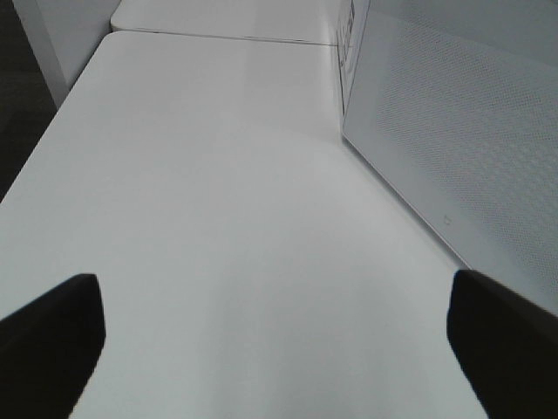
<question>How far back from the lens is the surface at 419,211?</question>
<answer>It's 0.433 m away.</answer>
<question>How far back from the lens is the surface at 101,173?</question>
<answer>It's 0.458 m away.</answer>
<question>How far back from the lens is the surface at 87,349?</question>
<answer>It's 0.111 m away.</answer>
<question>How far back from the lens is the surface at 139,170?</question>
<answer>It's 0.464 m away.</answer>
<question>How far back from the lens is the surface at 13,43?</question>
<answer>It's 1.877 m away.</answer>
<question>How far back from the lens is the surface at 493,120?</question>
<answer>It's 0.318 m away.</answer>
